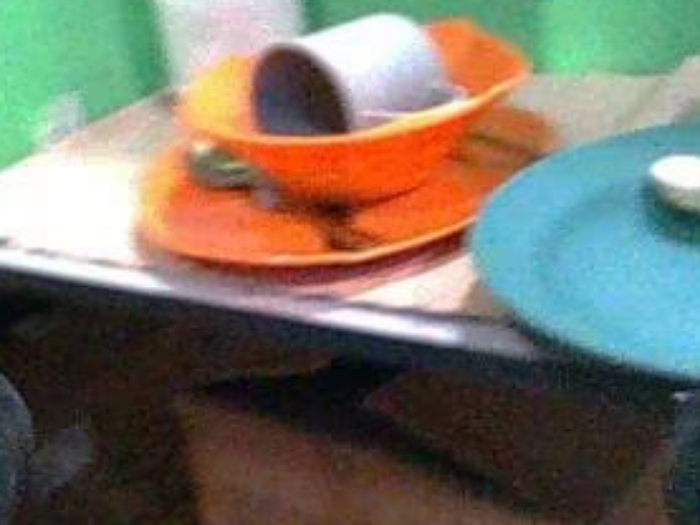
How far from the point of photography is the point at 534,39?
26.75 inches

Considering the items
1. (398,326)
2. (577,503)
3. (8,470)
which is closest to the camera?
(8,470)

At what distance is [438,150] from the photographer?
49.8 centimetres

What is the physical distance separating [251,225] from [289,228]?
22mm

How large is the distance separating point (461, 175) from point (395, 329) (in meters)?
0.14

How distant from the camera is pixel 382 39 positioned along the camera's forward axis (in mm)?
518

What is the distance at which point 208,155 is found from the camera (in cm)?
58.1

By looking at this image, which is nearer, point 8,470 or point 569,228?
point 8,470

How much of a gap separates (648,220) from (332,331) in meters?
0.14

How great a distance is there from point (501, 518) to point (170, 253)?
250 millimetres

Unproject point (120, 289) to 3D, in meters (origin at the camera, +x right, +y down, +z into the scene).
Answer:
(-0.112, 0.013, 0.493)

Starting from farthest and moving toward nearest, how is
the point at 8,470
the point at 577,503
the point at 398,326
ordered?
the point at 577,503 → the point at 398,326 → the point at 8,470

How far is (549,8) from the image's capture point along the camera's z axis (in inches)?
26.24

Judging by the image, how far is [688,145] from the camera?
47.9cm

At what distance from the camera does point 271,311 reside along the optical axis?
1.467 ft

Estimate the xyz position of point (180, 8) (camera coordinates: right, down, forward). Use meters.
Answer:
(-0.115, -0.170, 0.694)

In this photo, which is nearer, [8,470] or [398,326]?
[8,470]

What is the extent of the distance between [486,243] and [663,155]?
11.6 centimetres

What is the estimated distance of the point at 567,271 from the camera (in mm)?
420

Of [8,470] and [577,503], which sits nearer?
[8,470]

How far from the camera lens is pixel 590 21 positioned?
65.8cm

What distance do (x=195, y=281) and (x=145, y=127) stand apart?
249 mm

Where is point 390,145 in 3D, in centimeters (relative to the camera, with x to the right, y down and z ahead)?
(1.7, -5.2, 47.0)
